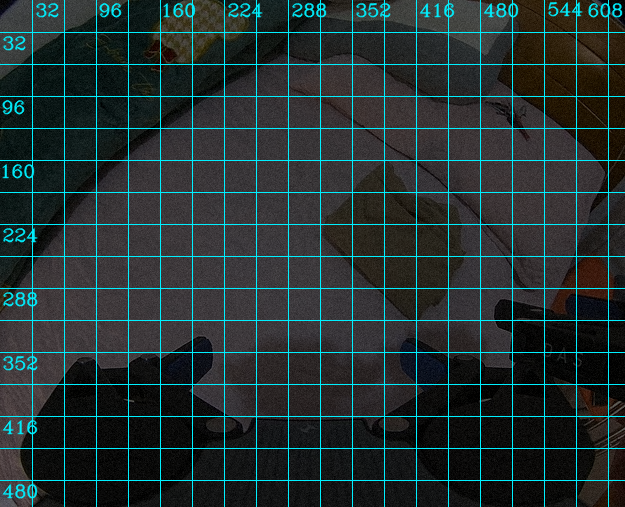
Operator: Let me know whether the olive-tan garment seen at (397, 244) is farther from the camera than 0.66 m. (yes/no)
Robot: no
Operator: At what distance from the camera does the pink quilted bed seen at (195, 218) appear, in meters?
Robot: The depth is 0.464 m.
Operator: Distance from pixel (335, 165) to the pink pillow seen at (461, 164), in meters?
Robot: I get 0.238 m.
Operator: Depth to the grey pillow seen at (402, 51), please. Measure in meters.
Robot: It's about 0.507 m away.
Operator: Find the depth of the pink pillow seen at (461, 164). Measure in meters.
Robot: Depth: 0.472 m.
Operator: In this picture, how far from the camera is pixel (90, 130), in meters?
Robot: I'd estimate 0.403 m.
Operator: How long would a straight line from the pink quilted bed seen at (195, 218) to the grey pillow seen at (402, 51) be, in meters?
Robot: Close to 0.573 m.
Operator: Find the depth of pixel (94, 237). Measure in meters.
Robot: Roughly 0.453 m.
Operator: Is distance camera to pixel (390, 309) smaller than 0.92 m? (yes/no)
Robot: yes
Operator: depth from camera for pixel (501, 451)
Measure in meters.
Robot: 0.043 m.
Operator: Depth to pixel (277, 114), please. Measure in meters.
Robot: I'd estimate 0.585 m.
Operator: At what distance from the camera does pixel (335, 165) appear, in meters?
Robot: Estimated at 0.511 m.
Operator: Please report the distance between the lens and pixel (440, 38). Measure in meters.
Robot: Pixel (440, 38) sits about 0.455 m away.
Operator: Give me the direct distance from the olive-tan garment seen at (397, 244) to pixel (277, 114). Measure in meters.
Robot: About 0.407 m apart.
